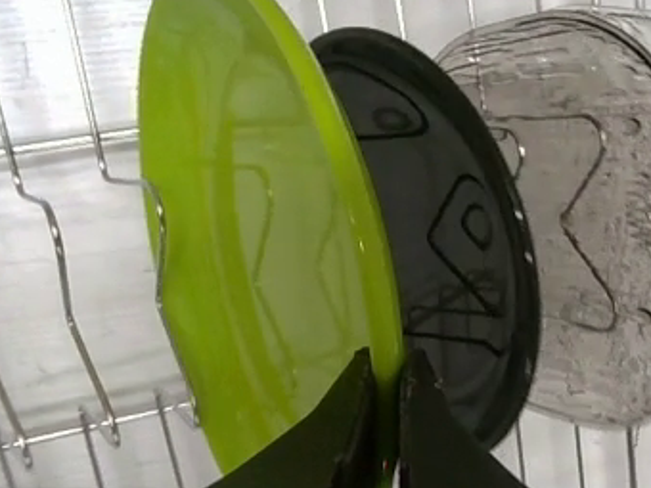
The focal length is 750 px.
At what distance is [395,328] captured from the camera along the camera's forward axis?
0.133 metres

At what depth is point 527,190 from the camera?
0.287 metres

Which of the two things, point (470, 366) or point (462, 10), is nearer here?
point (470, 366)

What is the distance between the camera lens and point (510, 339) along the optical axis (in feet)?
0.685

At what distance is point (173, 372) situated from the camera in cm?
33.1

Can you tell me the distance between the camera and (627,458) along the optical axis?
37.8cm

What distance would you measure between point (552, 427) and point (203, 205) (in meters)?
0.229

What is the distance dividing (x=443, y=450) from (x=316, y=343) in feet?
0.325

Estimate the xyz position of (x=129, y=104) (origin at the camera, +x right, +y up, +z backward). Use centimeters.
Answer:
(-7.6, 5.5, -31.1)

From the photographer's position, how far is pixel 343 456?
9.1 cm

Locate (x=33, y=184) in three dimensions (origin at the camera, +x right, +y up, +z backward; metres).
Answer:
(-0.113, 0.023, -0.310)

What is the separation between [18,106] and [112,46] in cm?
4.2

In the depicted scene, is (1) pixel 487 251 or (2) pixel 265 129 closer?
(2) pixel 265 129

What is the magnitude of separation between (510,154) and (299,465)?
0.226 metres

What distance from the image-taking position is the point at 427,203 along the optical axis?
0.229 m

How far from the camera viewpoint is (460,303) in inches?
8.86

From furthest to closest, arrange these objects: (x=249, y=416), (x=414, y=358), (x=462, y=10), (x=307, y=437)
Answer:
(x=462, y=10) > (x=249, y=416) > (x=414, y=358) > (x=307, y=437)

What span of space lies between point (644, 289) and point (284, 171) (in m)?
0.137

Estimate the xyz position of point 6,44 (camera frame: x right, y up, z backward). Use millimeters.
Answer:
(-118, 74, -301)

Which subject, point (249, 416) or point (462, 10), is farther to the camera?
point (462, 10)

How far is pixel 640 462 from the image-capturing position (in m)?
0.381

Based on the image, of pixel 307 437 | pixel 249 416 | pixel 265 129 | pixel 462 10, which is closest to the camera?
pixel 307 437

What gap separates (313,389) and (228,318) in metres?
0.050
